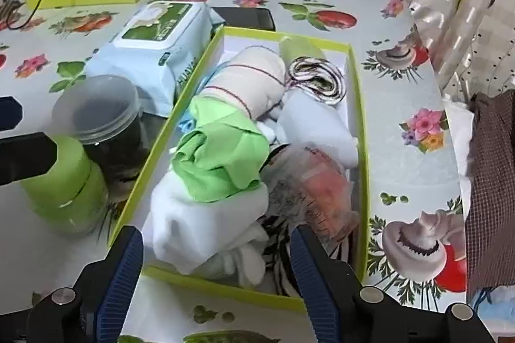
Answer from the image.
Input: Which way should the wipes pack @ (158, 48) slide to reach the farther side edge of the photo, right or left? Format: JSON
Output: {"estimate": "right"}
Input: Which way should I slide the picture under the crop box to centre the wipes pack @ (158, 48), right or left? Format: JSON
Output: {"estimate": "right"}
